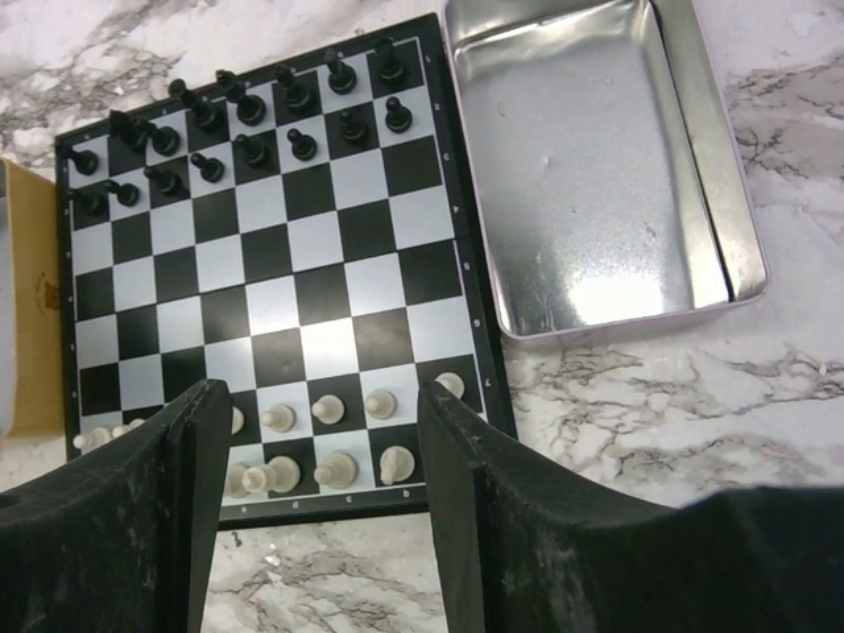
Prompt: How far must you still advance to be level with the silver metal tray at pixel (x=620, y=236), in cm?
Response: around 14.6 cm

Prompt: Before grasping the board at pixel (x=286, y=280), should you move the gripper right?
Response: nope

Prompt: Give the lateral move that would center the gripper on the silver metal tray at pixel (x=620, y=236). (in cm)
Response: right 15.3 cm

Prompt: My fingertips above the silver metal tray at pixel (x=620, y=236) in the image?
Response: nope

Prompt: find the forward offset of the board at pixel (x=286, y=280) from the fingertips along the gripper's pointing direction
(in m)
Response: around 0.155 m

